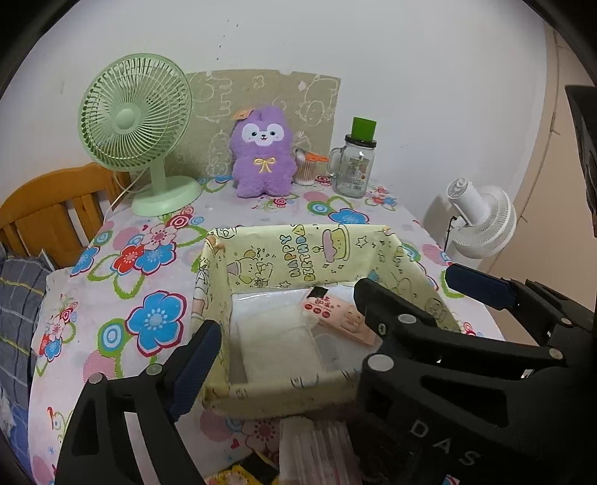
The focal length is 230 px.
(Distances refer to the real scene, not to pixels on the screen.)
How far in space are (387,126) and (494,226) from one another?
0.456m

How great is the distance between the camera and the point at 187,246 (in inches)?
13.06

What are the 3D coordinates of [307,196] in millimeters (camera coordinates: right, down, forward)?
(15, -140, 492)

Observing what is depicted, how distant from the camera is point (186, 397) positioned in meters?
0.069

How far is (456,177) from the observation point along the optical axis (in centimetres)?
68.8

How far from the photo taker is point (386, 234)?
24.0 cm

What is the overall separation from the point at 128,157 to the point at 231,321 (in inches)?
12.69

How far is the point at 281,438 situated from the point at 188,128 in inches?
24.13

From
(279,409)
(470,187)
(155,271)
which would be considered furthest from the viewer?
(470,187)

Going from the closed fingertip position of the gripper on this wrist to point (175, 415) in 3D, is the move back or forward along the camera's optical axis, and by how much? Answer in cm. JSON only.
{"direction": "back", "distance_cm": 7.1}

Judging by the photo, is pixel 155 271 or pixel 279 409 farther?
pixel 155 271

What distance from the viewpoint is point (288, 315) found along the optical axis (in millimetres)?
216

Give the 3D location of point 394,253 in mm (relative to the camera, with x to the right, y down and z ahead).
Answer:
(98, -7, 225)

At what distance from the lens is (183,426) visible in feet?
0.487

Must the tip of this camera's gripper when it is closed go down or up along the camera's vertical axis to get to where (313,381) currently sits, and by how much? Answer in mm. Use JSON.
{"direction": "down", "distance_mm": 30}

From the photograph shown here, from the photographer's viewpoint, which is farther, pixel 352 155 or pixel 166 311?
pixel 352 155

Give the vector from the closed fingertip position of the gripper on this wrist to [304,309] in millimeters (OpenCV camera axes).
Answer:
(4, 14, 99)

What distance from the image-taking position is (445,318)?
15.7 centimetres

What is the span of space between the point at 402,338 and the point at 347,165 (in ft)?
1.537

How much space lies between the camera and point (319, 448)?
136mm

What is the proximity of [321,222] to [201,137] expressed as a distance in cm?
37.1

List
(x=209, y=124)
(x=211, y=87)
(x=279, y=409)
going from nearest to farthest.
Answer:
1. (x=279, y=409)
2. (x=211, y=87)
3. (x=209, y=124)

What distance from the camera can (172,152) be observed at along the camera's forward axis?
0.471m

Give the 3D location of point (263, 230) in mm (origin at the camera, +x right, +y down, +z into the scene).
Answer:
(-35, -28, 215)

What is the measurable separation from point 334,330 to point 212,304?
13.1 cm

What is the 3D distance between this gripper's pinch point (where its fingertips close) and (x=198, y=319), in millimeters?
67

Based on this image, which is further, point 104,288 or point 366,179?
point 366,179
